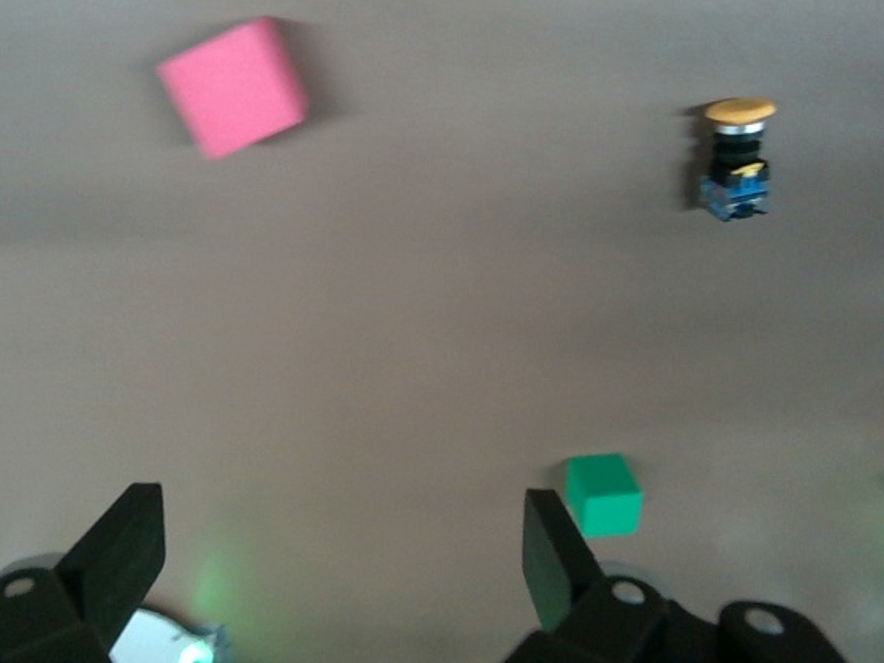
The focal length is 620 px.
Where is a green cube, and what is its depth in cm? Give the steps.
Position in the image: (604, 496)
Endpoints: (602, 454), (607, 535)
Size in pixels = √((607 - 602)² + (535 - 454)²) = 81 px
True size ≈ 6.9 cm
Depth = focal length · true size / size in pixels = 620 · 6.9 / 81 = 52.8 cm
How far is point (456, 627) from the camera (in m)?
0.676
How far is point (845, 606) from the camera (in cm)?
68.6
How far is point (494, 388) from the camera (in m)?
0.527
